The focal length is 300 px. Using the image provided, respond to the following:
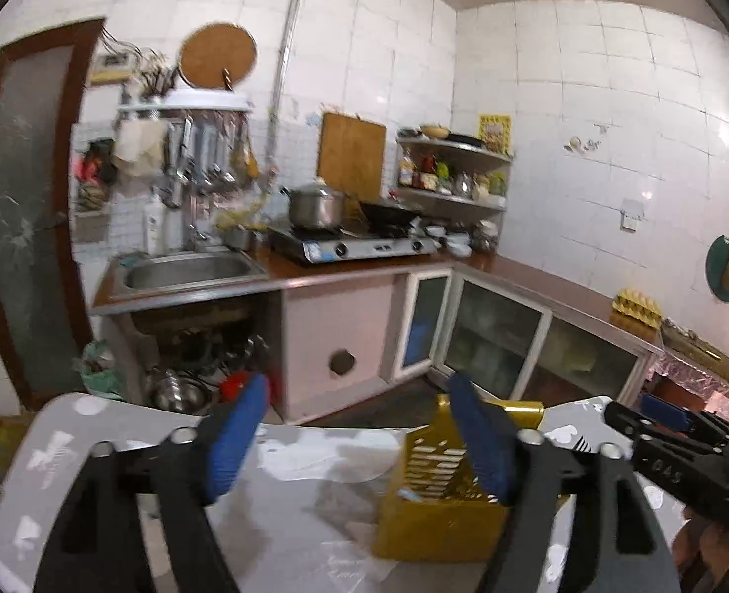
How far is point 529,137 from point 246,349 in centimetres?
200.8

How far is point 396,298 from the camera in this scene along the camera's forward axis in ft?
4.565

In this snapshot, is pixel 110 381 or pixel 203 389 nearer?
pixel 110 381

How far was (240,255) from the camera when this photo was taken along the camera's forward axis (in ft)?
3.700

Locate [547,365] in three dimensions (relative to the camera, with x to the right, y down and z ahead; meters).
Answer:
(0.842, 0.313, 1.200)

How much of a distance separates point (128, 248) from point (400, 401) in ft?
5.007

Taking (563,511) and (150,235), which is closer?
(563,511)

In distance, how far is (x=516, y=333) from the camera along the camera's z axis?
4.258 ft

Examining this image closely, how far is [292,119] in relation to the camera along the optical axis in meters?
1.287

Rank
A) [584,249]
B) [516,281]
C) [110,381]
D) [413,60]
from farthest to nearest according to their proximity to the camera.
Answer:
1. [413,60]
2. [584,249]
3. [516,281]
4. [110,381]

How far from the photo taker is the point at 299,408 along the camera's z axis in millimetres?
1248

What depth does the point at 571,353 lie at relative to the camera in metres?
1.106

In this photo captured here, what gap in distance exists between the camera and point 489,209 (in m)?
1.871

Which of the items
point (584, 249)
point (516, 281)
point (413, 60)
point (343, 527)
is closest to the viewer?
point (343, 527)

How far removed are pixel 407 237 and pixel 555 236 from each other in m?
0.964

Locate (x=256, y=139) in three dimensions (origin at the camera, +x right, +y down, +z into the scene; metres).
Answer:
(-0.493, -0.724, 1.214)

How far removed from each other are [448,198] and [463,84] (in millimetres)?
1034

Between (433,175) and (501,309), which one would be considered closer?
(501,309)

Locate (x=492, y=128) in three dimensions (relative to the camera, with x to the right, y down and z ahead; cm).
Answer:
(87.1, -113.6, 171.7)

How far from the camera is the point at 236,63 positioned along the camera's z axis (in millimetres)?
985

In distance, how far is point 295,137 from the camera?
1334 mm

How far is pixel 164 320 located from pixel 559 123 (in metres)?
2.197

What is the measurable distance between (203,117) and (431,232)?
1.483 metres
